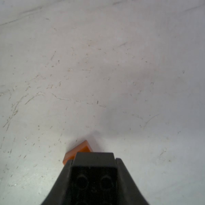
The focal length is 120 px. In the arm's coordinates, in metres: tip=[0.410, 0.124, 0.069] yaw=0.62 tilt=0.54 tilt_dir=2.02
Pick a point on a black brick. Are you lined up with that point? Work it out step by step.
Black brick: at (94, 175)
Where the gripper would land: (93, 165)
Error right in the picture ≈ -0.002 m
Error up in the picture ≈ 0.001 m
Picture right, in the arm's axes = (cos(yaw), sin(yaw)) = (cos(0.62), sin(0.62)) = (0.814, 0.581)
Picture up, in the arm's axes = (-sin(yaw), cos(yaw)) = (-0.581, 0.814)
Move = error right × picture right + error up × picture up = -0.002 × (0.814, 0.581) + 0.001 × (-0.581, 0.814) = (-0.002, 0.000) m
Goal = tip + move = (0.410, 0.124) + (-0.002, 0.000) = (0.408, 0.124) m
Distance to move = √((-0.002)² + 0.000²) = 0.002 m
Lined up (within 0.02 m)? 0.002 < 0.02, so yes
